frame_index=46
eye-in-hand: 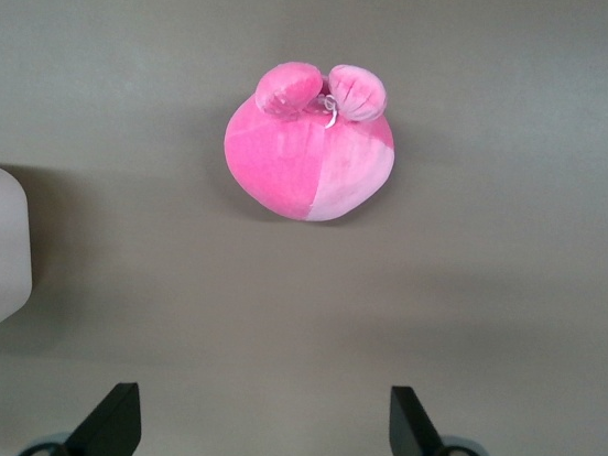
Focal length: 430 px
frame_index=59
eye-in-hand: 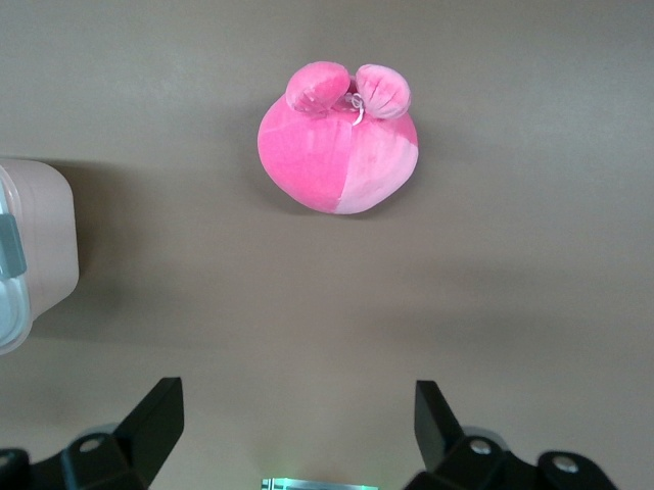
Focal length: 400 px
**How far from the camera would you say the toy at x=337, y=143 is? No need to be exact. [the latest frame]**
about 394 mm

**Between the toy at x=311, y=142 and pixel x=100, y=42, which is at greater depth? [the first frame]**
pixel x=100, y=42

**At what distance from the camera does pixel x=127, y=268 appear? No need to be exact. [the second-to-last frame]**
about 567 mm

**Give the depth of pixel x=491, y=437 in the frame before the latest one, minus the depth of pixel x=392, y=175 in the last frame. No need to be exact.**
174 mm

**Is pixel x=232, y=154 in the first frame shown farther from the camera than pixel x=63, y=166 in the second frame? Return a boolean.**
false

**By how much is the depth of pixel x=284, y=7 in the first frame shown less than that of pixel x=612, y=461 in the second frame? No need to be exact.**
120 mm

